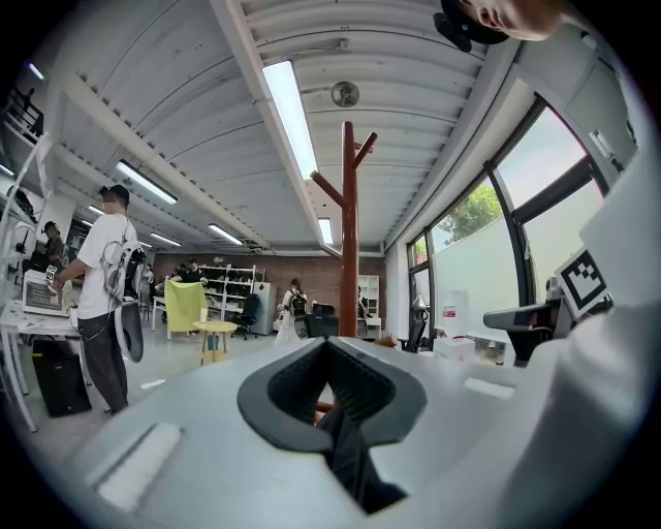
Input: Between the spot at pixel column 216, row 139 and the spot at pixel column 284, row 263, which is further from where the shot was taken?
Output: The spot at pixel column 284, row 263
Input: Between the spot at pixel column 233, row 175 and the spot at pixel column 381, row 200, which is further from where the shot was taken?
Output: The spot at pixel column 381, row 200
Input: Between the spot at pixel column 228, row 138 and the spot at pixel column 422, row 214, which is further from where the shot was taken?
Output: The spot at pixel column 422, row 214
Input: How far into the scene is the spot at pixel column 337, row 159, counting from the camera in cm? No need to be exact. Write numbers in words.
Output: One hundred eighty-two centimetres
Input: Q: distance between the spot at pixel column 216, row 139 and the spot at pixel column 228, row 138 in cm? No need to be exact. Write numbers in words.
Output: Seventeen centimetres
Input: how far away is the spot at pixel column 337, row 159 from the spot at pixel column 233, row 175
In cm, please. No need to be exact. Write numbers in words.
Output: One hundred sixty-one centimetres
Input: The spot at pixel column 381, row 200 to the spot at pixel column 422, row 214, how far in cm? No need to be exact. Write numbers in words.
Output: Seventy-seven centimetres
